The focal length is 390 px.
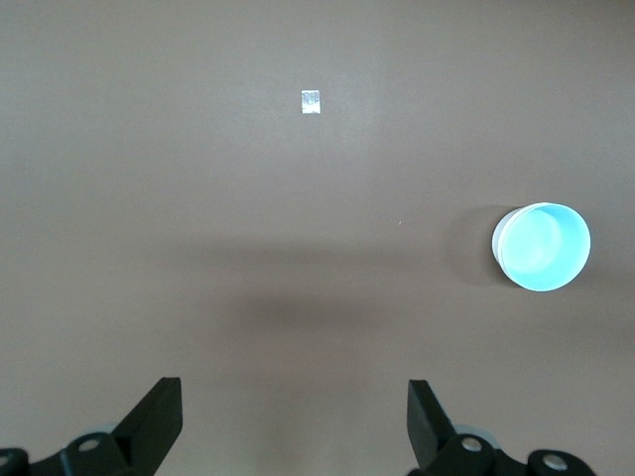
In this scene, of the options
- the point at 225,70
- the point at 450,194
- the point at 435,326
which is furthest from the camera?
the point at 435,326

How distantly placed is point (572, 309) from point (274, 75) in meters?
0.557

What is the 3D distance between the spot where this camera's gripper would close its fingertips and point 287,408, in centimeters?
47.9

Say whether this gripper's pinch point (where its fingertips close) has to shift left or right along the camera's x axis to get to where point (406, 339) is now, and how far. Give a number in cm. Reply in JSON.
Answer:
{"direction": "right", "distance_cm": 14.0}

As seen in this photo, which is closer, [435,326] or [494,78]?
[494,78]

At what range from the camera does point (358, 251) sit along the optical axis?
556 mm

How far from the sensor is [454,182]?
54.1 centimetres

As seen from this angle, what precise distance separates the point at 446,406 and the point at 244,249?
1.313ft

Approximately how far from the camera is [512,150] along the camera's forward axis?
1.752 ft

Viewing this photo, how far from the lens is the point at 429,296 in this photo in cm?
57.1

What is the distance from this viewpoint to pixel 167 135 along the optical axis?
0.520m

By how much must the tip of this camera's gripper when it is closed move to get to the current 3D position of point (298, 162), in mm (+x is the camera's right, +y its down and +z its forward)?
(-21, -173, 367)

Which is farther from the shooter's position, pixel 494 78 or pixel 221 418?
pixel 221 418

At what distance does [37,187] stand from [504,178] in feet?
2.146

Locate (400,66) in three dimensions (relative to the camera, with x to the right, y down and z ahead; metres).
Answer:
(0.106, -0.234, 0.510)

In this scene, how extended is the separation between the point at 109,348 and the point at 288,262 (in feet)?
0.989

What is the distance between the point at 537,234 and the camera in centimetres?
55.7

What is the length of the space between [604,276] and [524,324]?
139 millimetres

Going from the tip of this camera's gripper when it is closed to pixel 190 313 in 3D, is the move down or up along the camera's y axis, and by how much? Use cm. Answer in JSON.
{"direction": "down", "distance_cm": 4.4}

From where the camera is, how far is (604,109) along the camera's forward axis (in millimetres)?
526

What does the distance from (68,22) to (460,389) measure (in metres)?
0.755

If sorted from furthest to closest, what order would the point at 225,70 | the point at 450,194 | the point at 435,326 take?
the point at 435,326 → the point at 450,194 → the point at 225,70

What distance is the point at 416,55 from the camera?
1.665 feet

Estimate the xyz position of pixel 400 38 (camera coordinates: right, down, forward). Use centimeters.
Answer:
(10.5, -26.9, 50.3)

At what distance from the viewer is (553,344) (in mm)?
591

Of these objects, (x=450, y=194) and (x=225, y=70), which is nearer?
(x=225, y=70)

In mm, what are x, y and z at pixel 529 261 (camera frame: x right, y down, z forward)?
(308, 28, 564)
